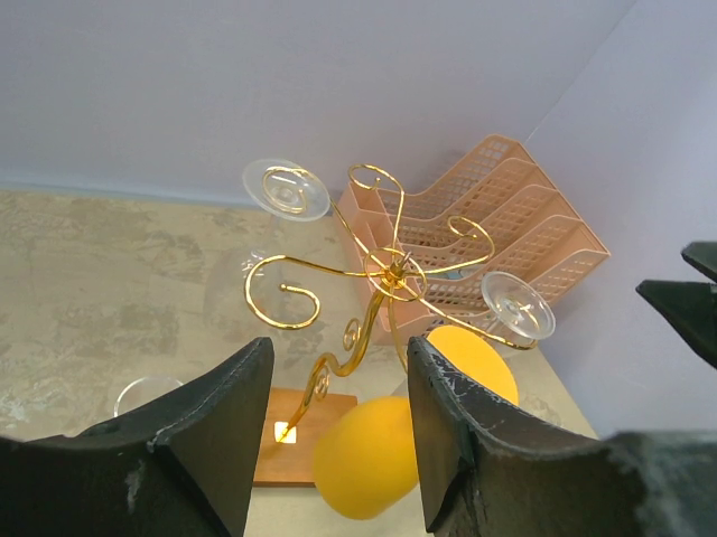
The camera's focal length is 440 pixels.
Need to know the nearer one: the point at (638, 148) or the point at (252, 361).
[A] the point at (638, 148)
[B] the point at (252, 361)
[B] the point at (252, 361)
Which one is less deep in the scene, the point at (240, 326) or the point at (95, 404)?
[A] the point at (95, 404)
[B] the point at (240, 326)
[A] the point at (95, 404)
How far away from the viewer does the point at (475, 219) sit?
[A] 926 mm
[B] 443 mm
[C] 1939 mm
[A] 926 mm
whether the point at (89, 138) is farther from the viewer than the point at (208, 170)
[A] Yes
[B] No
[B] No
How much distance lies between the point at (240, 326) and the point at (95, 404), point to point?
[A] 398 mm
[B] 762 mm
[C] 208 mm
[C] 208 mm
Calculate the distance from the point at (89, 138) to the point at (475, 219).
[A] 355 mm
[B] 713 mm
[B] 713 mm
